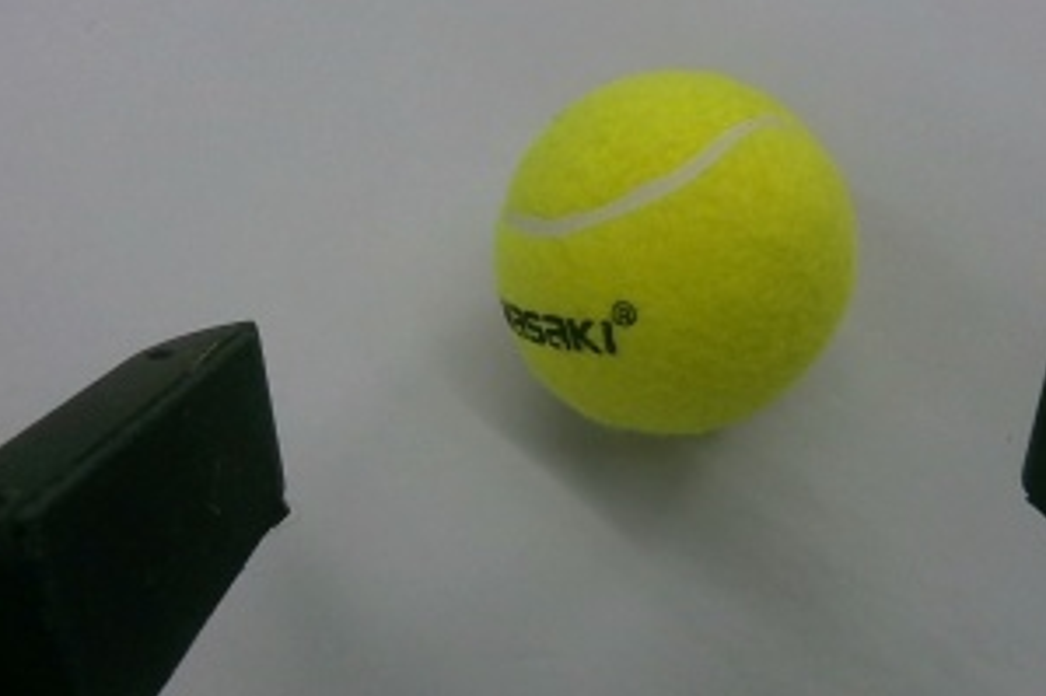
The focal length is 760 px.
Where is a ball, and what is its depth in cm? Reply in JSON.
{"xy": [680, 253], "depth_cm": 11.3}
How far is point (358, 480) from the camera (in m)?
0.163
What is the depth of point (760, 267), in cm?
11.5
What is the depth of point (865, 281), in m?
0.179
